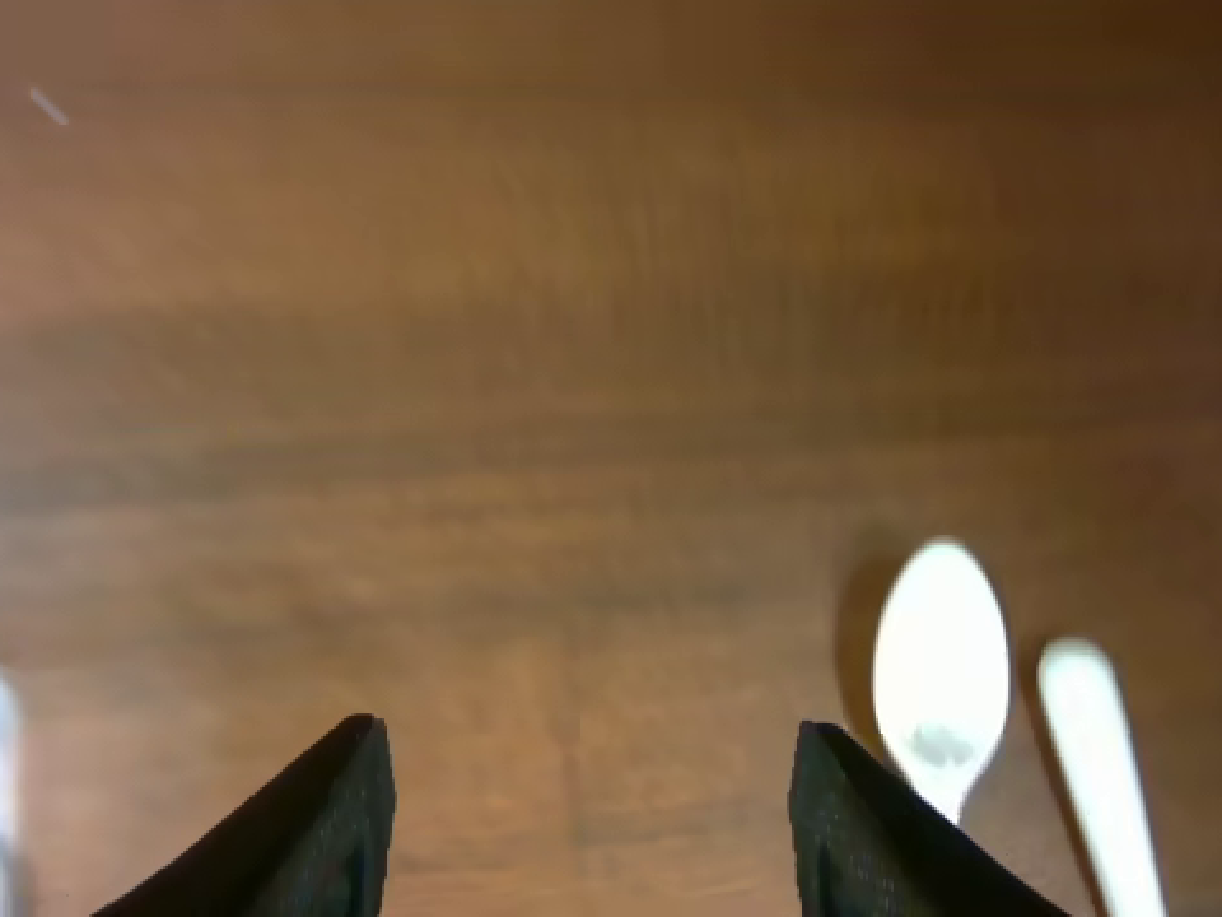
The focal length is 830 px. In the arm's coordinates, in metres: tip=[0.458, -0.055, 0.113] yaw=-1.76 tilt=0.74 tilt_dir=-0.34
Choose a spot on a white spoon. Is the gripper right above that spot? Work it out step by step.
White spoon: at (940, 686)
Going straight down, the gripper lands at: (522, 729)
Offset right in the picture ≈ 0.111 m
Offset up in the picture ≈ 0.012 m
Picture right, in the arm's axes = (cos(yaw), sin(yaw)) = (cos(-1.76), sin(-1.76)) = (-0.188, -0.982)
Picture up, in the arm's axes = (-sin(yaw), cos(yaw)) = (0.982, -0.188)
Move = offset right × picture right + offset up × picture up = 0.111 × (-0.188, -0.982) + 0.012 × (0.982, -0.188) = (-0.009, -0.111) m
Goal = tip + move = (0.458, -0.055) + (-0.009, -0.111) = (0.449, -0.166) m
Length of the move = √((-0.009)² + (-0.111)²) = 0.111 m
Lined up (within 0.02 m)? 0.111 ≥ 0.02, so no
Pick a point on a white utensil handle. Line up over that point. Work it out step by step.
White utensil handle: at (1083, 699)
Going straight down, the gripper lands at: (522, 729)
Offset right in the picture ≈ 0.156 m
Offset up in the picture ≈ 0.010 m
Picture right, in the arm's axes = (cos(yaw), sin(yaw)) = (cos(-1.76), sin(-1.76)) = (-0.188, -0.982)
Picture up, in the arm's axes = (-sin(yaw), cos(yaw)) = (0.982, -0.188)
Move = offset right × picture right + offset up × picture up = 0.156 × (-0.188, -0.982) + 0.010 × (0.982, -0.188) = (-0.020, -0.155) m
Goal = tip + move = (0.458, -0.055) + (-0.020, -0.155) = (0.438, -0.210) m
Length of the move = √((-0.020)² + (-0.155)²) = 0.156 m
Already lined up (within 0.02 m)? 0.156 ≥ 0.02, so no
